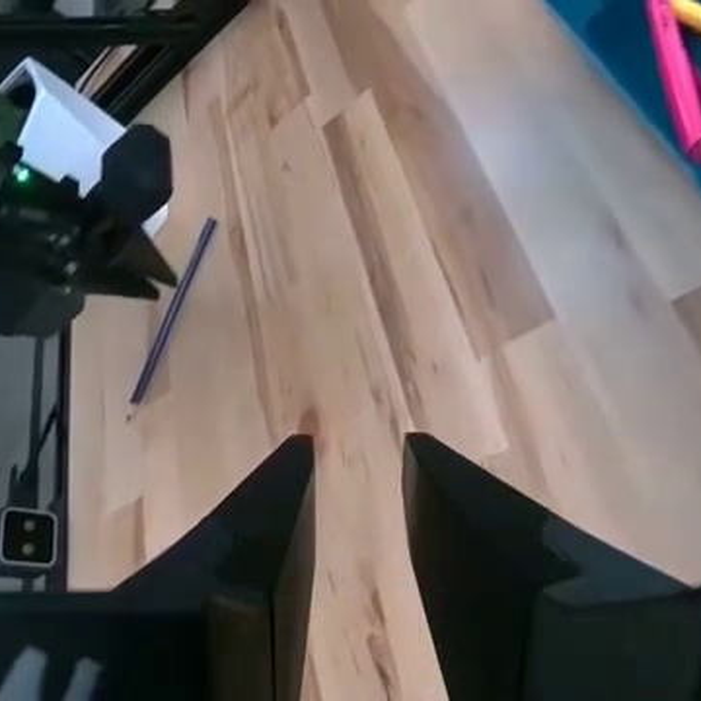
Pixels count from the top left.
In the direction the gripper is pointing, how far off is the dark purple pencil? 427 millimeters
The gripper must shift which way to line up with the dark purple pencil, left or right? left
